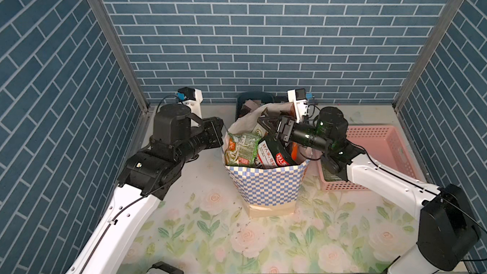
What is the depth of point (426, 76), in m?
1.077
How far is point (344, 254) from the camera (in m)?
0.829
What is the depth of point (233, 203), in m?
0.932
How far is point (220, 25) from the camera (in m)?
0.979
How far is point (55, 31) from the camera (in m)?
0.729
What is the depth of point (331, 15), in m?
0.950
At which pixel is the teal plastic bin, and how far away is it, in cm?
(253, 95), 120.9 cm
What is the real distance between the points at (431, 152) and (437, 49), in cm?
39.6
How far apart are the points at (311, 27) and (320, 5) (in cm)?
8.4
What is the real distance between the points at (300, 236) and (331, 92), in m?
0.662
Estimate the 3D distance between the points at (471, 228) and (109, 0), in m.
1.159
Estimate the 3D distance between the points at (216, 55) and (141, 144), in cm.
47.7
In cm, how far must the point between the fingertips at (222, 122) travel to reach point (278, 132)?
14.9
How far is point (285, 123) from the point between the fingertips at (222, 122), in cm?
16.5
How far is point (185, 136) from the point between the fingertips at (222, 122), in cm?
19.4
